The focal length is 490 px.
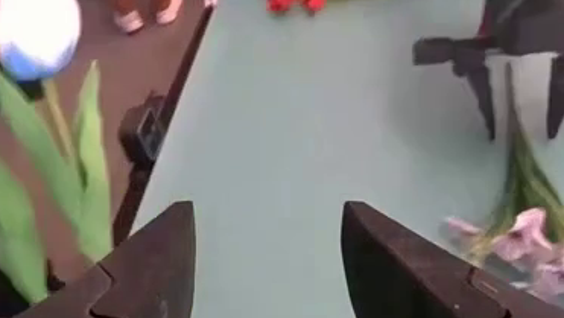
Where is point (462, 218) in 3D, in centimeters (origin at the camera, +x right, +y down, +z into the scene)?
(15.0, 4.9, 43.4)

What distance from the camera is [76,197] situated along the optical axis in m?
0.185

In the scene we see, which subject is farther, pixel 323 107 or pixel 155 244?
pixel 323 107

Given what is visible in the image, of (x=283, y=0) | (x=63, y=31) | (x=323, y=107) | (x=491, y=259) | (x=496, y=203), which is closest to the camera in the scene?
(x=63, y=31)

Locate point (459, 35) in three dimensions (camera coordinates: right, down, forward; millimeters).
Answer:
(210, -148, 608)

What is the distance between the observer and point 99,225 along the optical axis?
0.194m

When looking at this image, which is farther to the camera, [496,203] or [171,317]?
[496,203]

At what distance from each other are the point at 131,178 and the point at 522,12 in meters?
0.390

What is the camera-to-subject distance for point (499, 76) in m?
0.548

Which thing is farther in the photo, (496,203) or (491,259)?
(496,203)

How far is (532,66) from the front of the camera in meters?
0.551

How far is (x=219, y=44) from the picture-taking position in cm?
66.6

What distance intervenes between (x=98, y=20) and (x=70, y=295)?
2.728 metres

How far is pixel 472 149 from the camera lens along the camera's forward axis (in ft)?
1.586

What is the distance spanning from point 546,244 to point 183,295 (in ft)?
1.141

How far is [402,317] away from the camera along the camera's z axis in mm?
81

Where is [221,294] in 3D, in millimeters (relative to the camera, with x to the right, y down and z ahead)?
(-52, 112, 408)

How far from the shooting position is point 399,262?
81 mm

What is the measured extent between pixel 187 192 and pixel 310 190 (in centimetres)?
12.3

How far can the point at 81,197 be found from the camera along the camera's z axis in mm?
187

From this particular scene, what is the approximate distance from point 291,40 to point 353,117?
17.5cm

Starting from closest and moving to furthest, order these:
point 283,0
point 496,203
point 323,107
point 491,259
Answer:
point 491,259 → point 496,203 → point 323,107 → point 283,0

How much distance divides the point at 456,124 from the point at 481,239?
146 mm
